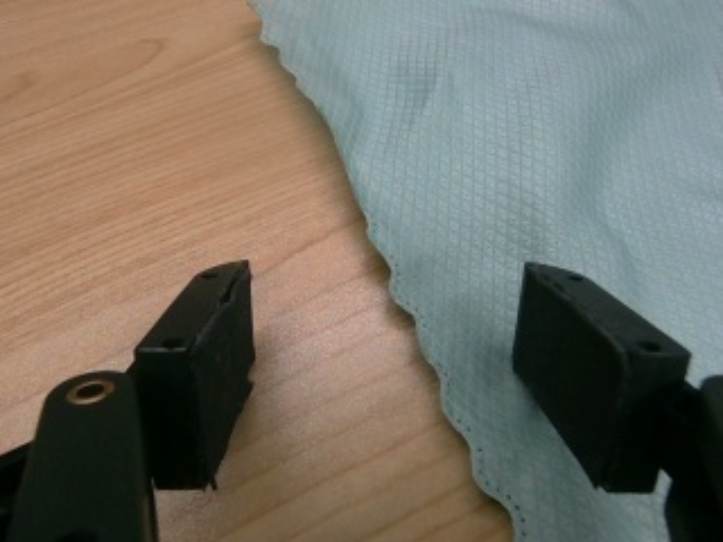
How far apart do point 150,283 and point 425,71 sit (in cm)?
9.9

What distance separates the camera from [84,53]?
15.4cm

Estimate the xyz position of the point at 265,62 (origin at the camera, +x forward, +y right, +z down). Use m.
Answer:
(0.156, -0.031, -0.067)

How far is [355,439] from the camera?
0.098 meters

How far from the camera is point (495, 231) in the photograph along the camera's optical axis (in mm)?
117

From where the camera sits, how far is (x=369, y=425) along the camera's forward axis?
0.325 ft

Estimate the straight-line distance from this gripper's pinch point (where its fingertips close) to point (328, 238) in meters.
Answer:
0.021

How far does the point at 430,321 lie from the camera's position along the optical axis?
110mm

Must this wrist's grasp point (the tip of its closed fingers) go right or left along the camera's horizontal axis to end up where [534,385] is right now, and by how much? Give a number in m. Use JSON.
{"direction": "right", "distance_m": 0.026}

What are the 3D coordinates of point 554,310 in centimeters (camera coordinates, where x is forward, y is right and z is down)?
(8.0, 3.1, 0.6)

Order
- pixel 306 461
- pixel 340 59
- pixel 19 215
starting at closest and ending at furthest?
pixel 306 461, pixel 19 215, pixel 340 59

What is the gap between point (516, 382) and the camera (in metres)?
0.092

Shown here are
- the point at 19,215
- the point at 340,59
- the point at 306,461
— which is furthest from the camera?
the point at 340,59

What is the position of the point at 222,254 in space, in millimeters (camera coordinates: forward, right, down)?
(118, -34, -4)

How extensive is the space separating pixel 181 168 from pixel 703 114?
0.153 m

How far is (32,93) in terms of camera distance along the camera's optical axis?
0.144 meters

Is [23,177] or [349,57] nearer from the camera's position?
[23,177]

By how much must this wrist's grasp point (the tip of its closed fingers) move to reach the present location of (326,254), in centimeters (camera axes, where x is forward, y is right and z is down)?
(0.7, -1.3, -1.1)

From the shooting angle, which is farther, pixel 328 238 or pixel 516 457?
pixel 328 238

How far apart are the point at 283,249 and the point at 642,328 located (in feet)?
0.255

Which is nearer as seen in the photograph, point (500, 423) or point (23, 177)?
point (500, 423)

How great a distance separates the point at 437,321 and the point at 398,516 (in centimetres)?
4.0

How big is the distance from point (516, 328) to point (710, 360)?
4.3 centimetres

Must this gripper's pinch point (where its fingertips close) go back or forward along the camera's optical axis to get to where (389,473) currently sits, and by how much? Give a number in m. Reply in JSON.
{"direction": "back", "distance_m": 0.018}

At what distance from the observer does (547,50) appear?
0.156 metres

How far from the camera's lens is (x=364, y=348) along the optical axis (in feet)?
0.353

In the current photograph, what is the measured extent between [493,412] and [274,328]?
0.049 meters
